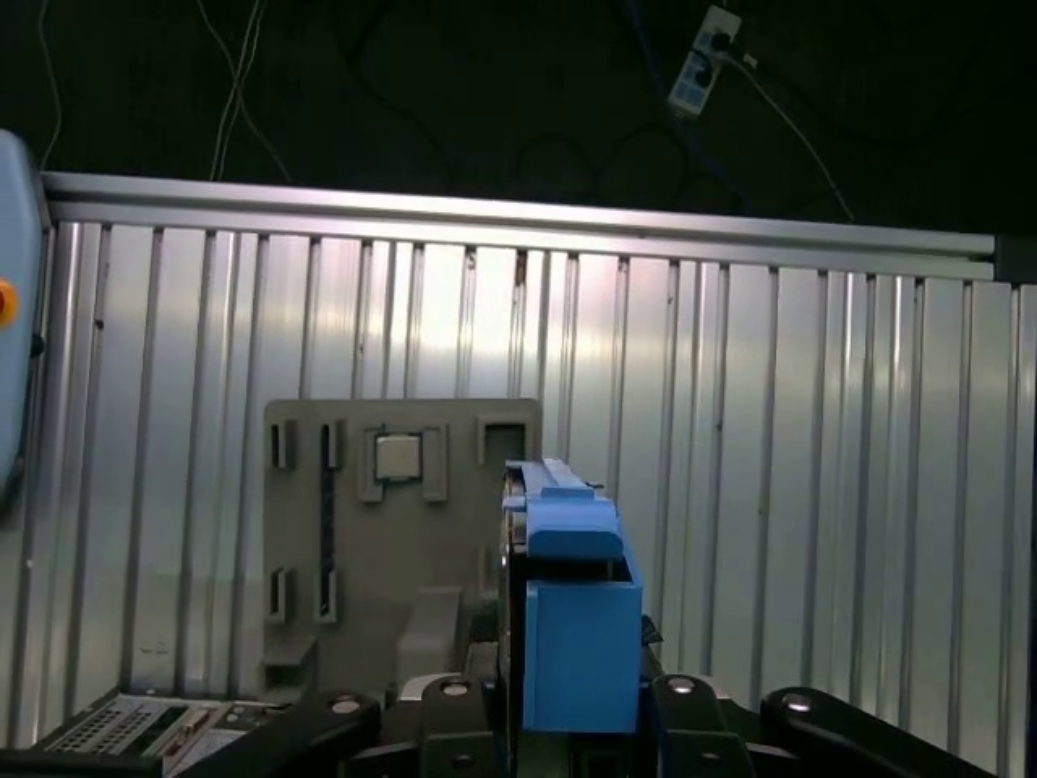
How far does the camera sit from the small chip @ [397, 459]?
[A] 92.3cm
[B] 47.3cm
[B] 47.3cm
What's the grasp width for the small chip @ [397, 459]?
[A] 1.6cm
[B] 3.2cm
[B] 3.2cm
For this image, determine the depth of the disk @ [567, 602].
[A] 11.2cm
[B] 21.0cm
[A] 11.2cm
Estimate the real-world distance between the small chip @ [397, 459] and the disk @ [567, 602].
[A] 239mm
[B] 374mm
[B] 374mm
